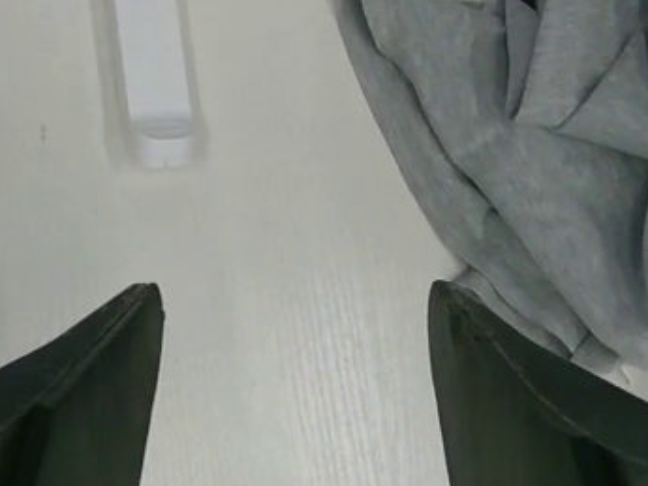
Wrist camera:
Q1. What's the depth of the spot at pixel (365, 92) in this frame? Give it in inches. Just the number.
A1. 15.1

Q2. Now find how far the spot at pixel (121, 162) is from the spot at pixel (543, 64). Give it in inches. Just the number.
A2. 8.4

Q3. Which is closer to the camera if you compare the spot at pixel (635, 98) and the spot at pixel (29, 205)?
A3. spot at pixel (29, 205)

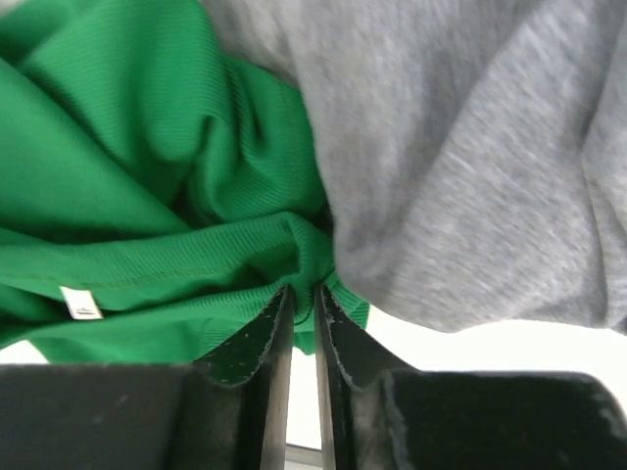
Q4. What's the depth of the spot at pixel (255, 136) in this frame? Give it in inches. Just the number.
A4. 5.3

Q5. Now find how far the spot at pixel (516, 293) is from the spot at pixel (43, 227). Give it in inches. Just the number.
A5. 6.9

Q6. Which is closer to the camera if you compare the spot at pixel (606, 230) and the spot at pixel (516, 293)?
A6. spot at pixel (606, 230)

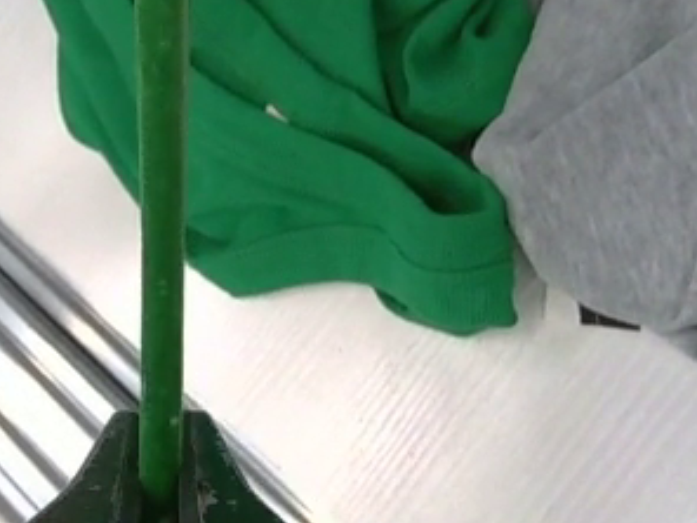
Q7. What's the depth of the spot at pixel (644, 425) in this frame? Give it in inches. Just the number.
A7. 13.7

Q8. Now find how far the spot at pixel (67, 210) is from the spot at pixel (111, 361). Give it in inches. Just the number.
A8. 3.0

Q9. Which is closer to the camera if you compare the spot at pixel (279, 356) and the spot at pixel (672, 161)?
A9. spot at pixel (672, 161)

